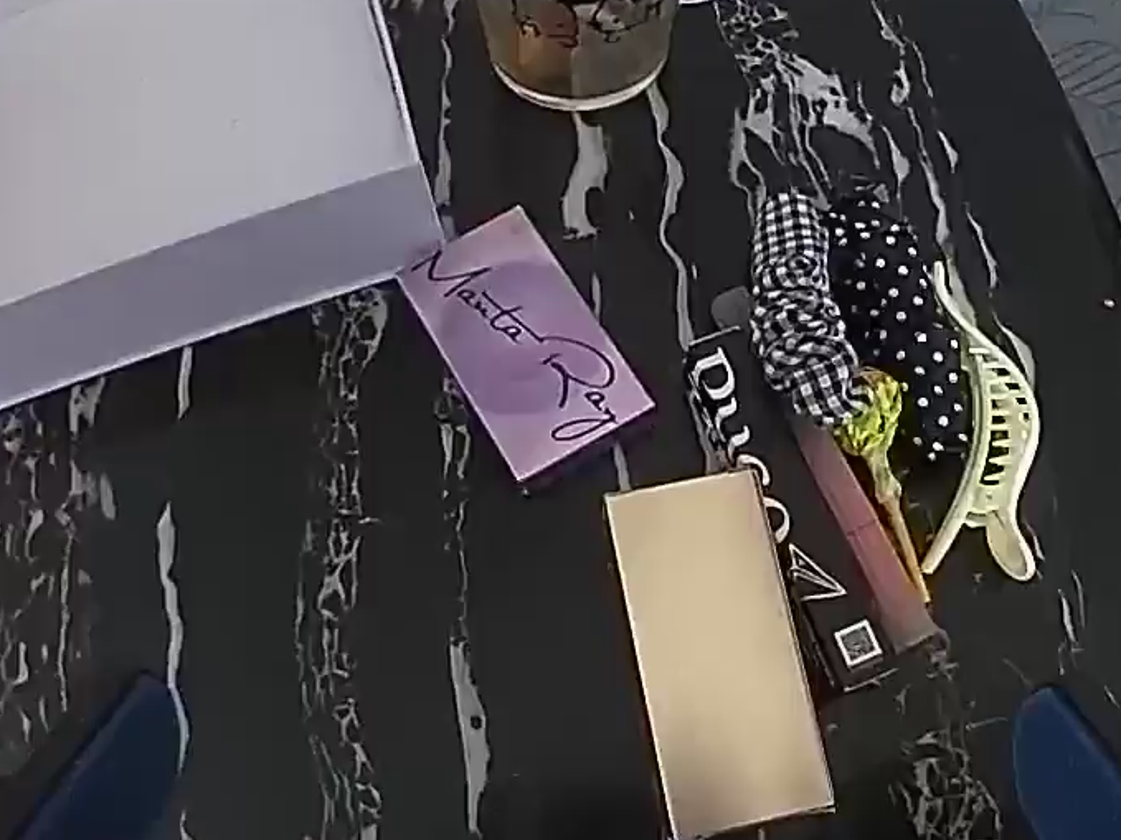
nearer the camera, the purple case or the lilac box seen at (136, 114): The purple case.
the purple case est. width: 0.050m.
